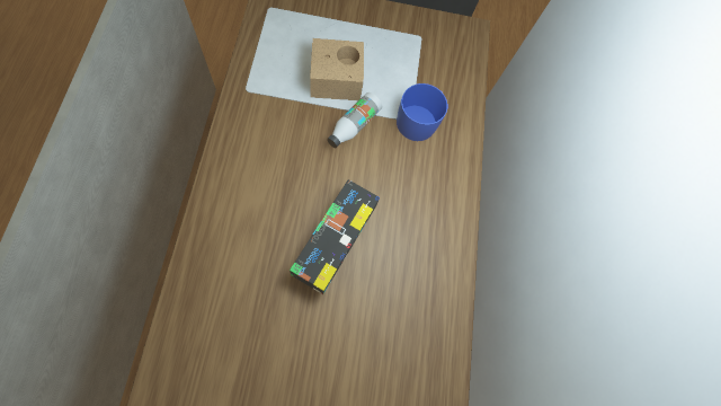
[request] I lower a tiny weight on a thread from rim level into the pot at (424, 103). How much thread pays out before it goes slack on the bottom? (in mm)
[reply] roughly 86 millimetres
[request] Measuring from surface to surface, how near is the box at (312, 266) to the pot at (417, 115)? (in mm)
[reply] roughly 186 millimetres
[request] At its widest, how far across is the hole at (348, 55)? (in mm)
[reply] roughly 54 millimetres
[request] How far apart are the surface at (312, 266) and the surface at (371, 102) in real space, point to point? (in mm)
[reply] roughly 410 millimetres
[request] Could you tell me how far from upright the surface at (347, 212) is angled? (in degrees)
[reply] roughly 90°
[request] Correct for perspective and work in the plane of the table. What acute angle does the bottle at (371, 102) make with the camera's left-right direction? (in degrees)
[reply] roughly 50°
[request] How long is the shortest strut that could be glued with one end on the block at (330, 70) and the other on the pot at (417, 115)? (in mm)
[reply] roughly 95 millimetres
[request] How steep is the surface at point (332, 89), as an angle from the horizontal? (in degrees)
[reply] roughly 90°
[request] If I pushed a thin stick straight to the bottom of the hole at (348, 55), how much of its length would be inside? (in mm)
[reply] roughly 46 millimetres
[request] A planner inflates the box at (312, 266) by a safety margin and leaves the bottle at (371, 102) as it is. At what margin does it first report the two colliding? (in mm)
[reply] roughly 93 millimetres
